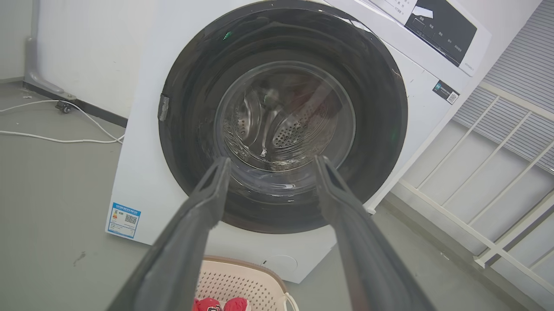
Are the camera and point (448,204) separated by more than 3 meters?
Answer: No
Are the camera and point (275,215) separated by more than 0.3 meters?
Answer: Yes
Are the camera and point (72,76) separated by more than 0.5 meters?
Answer: Yes
Are the camera and point (275,225) separated by more than 0.93 meters?
Answer: No
Are the camera and point (285,52) separated by more than 0.2 meters?
Answer: Yes
Are the camera and point (146,21) separated by more than 0.4 meters?
Answer: Yes
At what distance from the camera does point (397,233) appear, in meters?
Answer: Approx. 1.456 meters
Using depth, how far is point (275,225) from point (72,76), in meters?
Answer: Approx. 1.122 meters
